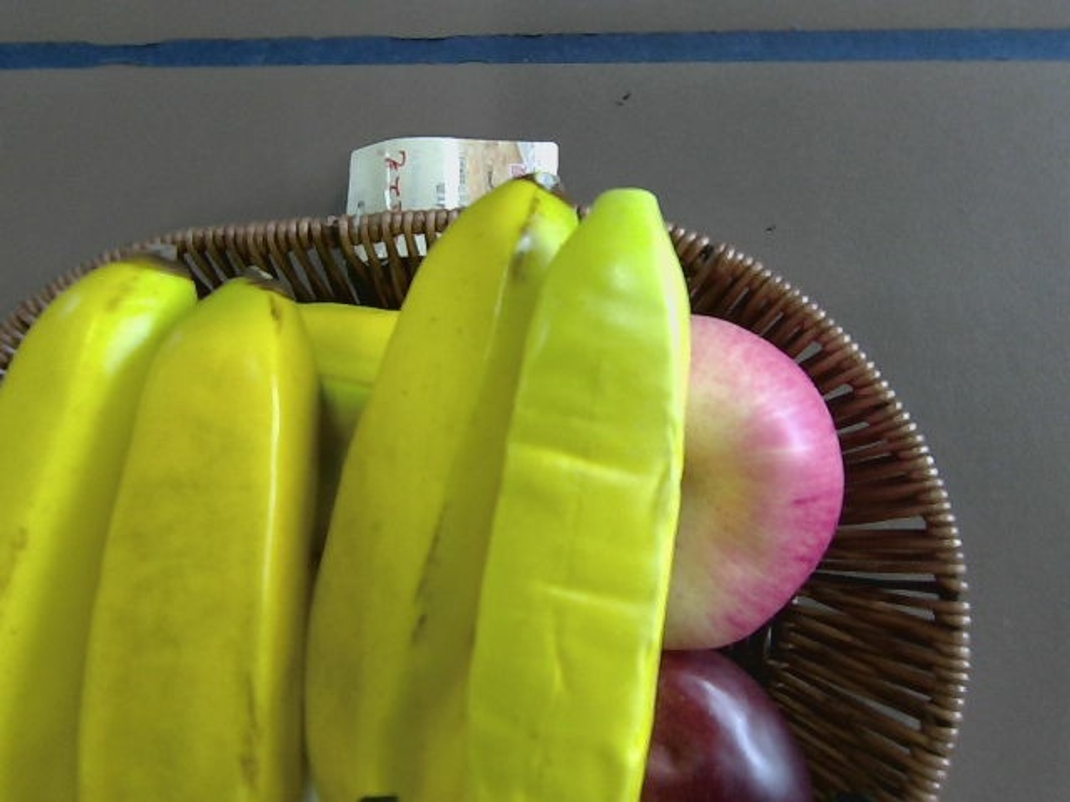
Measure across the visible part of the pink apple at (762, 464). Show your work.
Physical span ≈ 6.8 cm
Endpoints: (747, 636), (773, 346)
Apparent span = √((773 − 747)² + (636 − 346)²) = 291 px
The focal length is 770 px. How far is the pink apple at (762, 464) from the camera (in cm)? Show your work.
Distance = focal length × physical span / apparent span = 770 × 6.8 / 291 = 18.0 cm
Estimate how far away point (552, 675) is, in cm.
13.6
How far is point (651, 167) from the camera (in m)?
0.256
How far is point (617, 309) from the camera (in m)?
0.144
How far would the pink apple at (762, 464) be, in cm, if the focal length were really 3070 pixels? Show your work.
Distance = focal length × physical span / apparent span = 3070 × 6.8 / 291 = 71.7 cm
